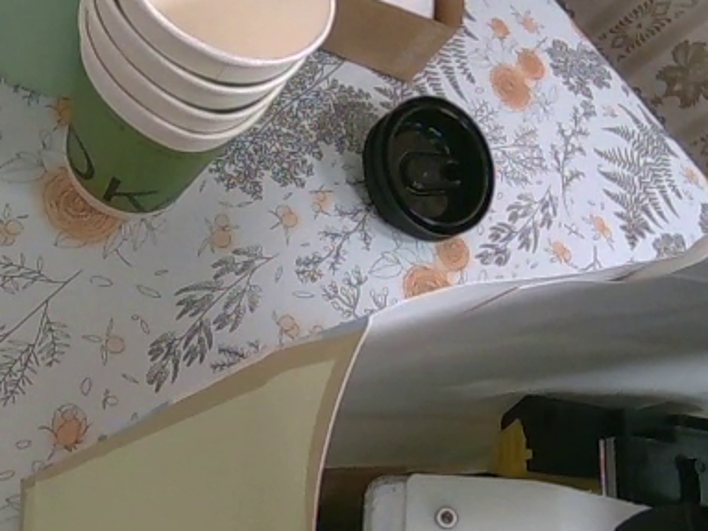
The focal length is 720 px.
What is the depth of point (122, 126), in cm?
29.8
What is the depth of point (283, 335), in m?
0.407
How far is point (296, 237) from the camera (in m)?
0.432
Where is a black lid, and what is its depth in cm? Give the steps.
Position in the image: (427, 161)
Opposite edges: (405, 102), (450, 237)
Span in the image = √((450 − 405)² + (237 − 102)²) = 142 px
Physical span ≈ 8.9 cm
Distance = focal length × physical span / span in the image = 720 × 8.9 / 142 = 45.1 cm
